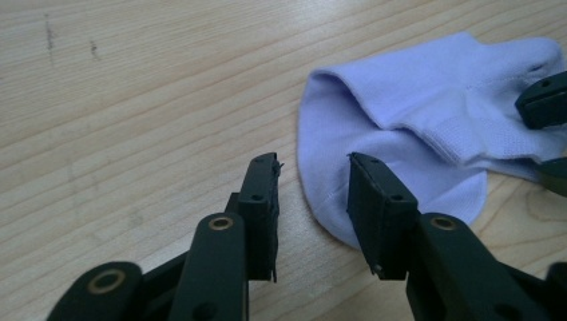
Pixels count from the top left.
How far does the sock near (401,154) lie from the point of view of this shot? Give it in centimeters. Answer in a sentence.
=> The sock near (401,154) lies at roughly 10.2 cm from the camera.
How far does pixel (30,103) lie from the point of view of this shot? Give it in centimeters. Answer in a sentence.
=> Pixel (30,103) lies at roughly 13.9 cm from the camera.
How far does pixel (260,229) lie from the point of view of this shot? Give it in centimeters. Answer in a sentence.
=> Pixel (260,229) lies at roughly 7.1 cm from the camera.
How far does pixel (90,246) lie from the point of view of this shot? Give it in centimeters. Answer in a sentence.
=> Pixel (90,246) lies at roughly 11.1 cm from the camera.
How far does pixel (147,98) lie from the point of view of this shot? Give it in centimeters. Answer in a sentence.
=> Pixel (147,98) lies at roughly 14.1 cm from the camera.
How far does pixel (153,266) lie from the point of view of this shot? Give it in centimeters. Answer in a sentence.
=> Pixel (153,266) lies at roughly 10.8 cm from the camera.
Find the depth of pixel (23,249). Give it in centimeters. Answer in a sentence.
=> In this image, the depth of pixel (23,249) is roughly 11.1 cm.
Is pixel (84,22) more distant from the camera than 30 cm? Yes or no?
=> No
